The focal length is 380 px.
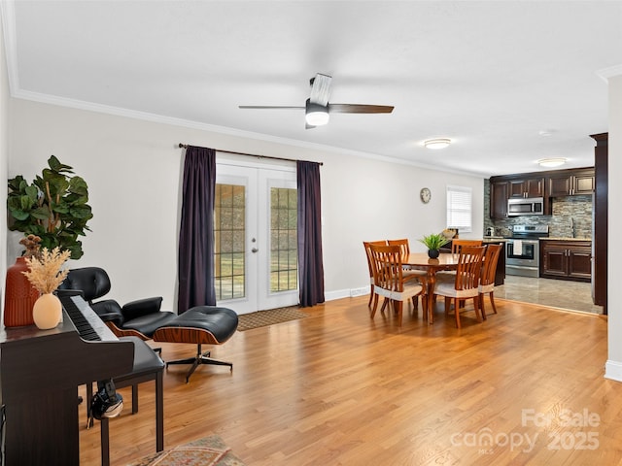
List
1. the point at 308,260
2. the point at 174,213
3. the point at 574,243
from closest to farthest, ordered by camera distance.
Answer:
the point at 174,213
the point at 308,260
the point at 574,243

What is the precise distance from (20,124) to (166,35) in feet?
6.87

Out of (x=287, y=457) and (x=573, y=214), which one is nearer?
(x=287, y=457)

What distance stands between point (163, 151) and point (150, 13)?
2316 mm

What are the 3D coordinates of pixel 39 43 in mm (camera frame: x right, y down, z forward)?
(-1883, -1317, 2602)

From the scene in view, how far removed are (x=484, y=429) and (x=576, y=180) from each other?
7.82m

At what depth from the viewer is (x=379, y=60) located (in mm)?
2840

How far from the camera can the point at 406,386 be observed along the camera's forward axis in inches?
114

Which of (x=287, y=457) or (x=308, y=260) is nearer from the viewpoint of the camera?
(x=287, y=457)

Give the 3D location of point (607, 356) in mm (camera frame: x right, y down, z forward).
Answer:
(2650, 1106, 3350)

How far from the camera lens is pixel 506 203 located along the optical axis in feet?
30.2

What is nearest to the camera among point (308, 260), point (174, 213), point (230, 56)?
point (230, 56)

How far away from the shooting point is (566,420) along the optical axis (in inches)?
94.3

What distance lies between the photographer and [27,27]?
240 centimetres

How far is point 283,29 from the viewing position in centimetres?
239

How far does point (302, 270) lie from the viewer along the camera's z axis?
5.60 metres

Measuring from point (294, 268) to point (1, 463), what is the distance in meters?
4.24

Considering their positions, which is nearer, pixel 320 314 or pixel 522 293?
pixel 320 314

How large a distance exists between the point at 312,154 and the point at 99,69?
3.32 meters

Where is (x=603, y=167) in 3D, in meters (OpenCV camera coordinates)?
(3.90, -0.88, 5.01)

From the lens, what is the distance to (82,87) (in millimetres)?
3436

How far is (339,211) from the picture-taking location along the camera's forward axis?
6.25 metres

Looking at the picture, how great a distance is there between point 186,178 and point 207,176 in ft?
0.87
